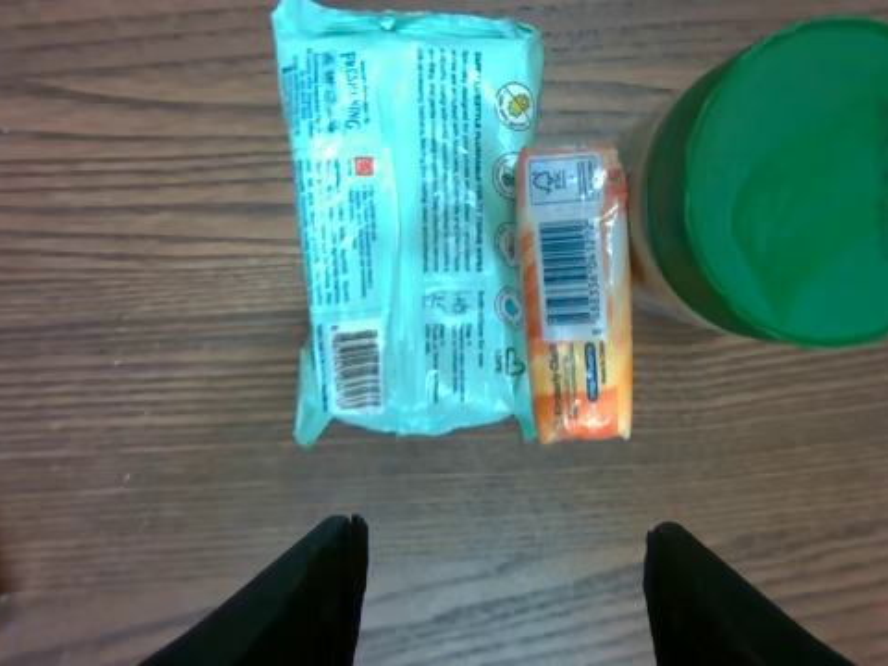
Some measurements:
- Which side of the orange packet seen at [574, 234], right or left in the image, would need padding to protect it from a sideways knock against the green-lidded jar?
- right
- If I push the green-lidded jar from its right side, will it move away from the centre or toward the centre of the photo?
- toward the centre
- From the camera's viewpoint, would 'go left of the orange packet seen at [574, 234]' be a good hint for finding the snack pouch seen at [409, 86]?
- yes
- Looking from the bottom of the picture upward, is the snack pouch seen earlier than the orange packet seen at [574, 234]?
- no
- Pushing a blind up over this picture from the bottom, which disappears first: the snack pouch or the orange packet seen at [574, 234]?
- the orange packet
